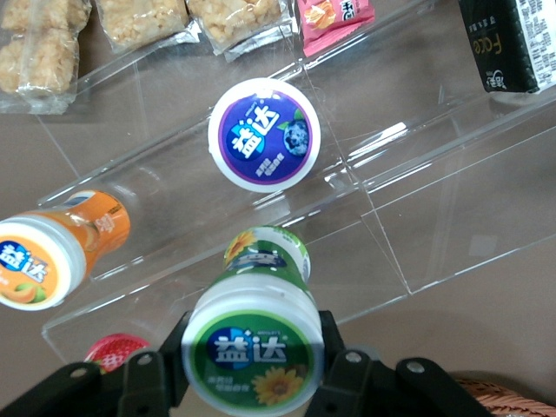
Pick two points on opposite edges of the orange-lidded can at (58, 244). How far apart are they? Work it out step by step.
Actual size ≈ 5.0 cm
Edge pixels: (46, 210), (75, 288)
Apparent size = √((75 − 46)² + (288 − 210)²) = 83 px
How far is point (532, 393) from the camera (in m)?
0.403
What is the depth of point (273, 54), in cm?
30.1
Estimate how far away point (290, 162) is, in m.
0.162
